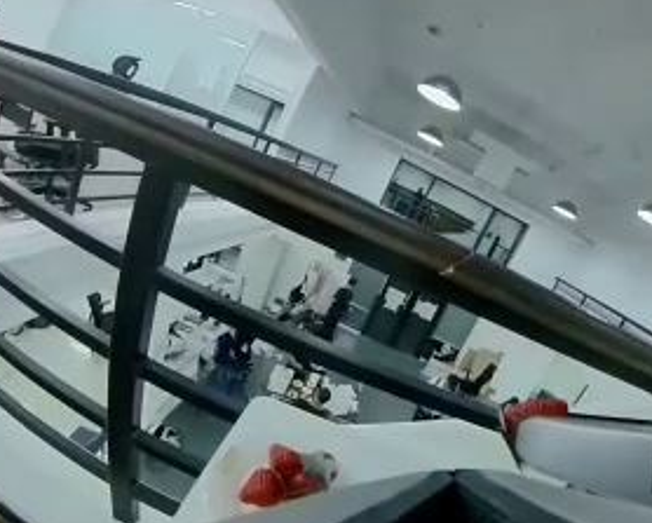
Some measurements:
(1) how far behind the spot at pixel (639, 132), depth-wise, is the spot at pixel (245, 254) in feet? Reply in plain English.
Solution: 16.2 ft behind.
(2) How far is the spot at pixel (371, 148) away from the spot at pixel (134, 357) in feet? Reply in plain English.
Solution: They're about 25.1 ft apart.
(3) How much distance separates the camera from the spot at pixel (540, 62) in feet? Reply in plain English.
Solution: Depth: 11.2 ft.
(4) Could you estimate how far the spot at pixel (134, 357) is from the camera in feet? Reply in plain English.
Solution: The spot at pixel (134, 357) sits about 2.1 ft away.
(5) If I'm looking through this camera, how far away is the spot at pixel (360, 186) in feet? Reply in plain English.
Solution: The depth is 25.9 ft.
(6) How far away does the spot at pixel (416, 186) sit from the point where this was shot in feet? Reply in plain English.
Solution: It's roughly 25.2 ft from the lens.
